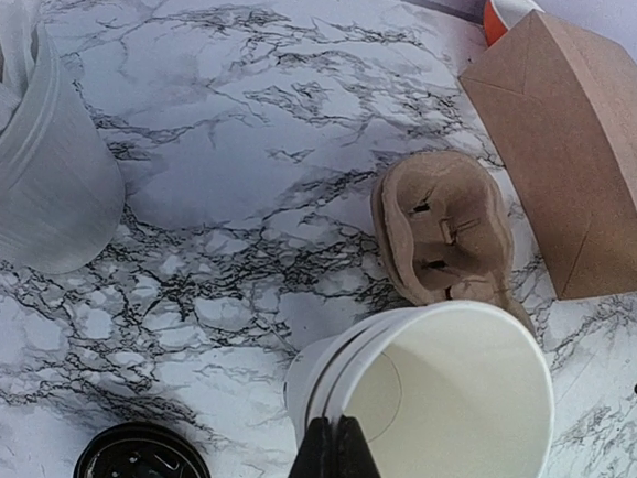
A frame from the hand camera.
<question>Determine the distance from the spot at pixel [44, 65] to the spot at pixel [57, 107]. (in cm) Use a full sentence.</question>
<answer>The segment joining the spot at pixel [44, 65] and the spot at pixel [57, 107] has a length of 2.1 cm.</answer>
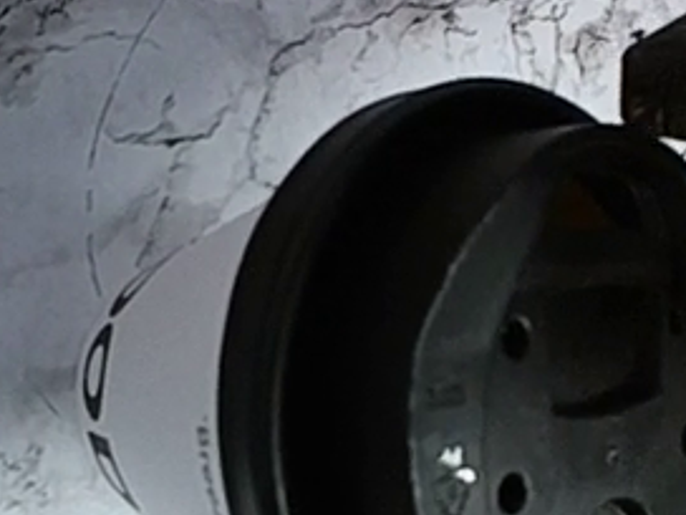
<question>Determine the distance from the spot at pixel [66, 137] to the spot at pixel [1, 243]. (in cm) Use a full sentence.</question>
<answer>The segment joining the spot at pixel [66, 137] and the spot at pixel [1, 243] has a length of 2.9 cm.</answer>
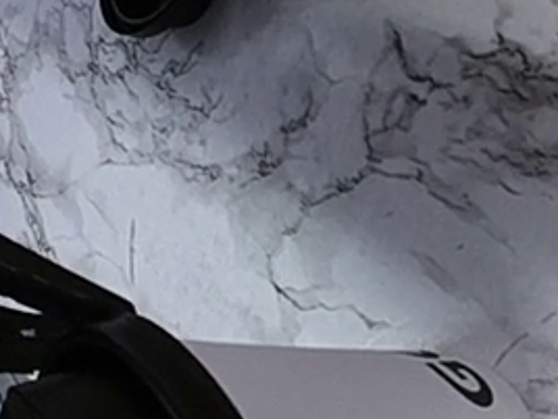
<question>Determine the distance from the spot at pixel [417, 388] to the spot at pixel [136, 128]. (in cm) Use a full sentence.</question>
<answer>The segment joining the spot at pixel [417, 388] and the spot at pixel [136, 128] has a length of 22.3 cm.</answer>
